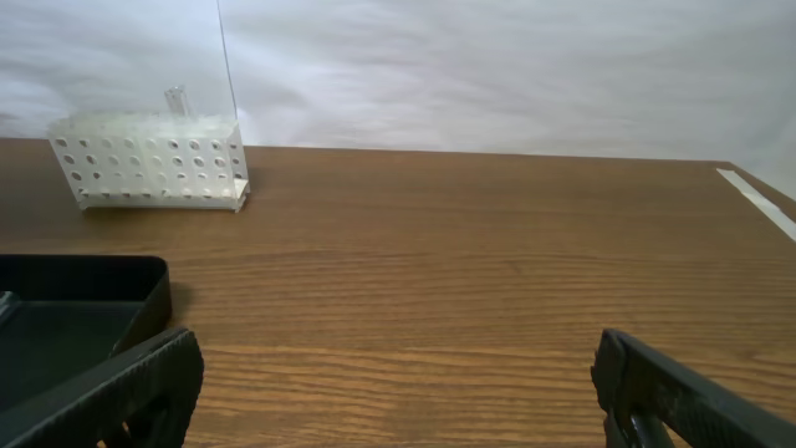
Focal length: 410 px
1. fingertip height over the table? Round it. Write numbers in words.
Seven inches.
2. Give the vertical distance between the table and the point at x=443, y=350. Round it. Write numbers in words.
Zero inches.
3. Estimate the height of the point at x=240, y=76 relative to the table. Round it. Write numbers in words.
Four inches.
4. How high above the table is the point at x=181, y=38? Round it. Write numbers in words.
Six inches.
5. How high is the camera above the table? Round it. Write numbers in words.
Ten inches.
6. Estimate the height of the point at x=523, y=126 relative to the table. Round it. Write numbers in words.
Two inches.
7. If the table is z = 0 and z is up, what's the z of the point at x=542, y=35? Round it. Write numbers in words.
Seven inches.
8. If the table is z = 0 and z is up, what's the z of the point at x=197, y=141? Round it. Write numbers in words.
Three inches.
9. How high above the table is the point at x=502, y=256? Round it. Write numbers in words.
Zero inches.
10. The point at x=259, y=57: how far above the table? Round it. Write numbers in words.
Five inches.
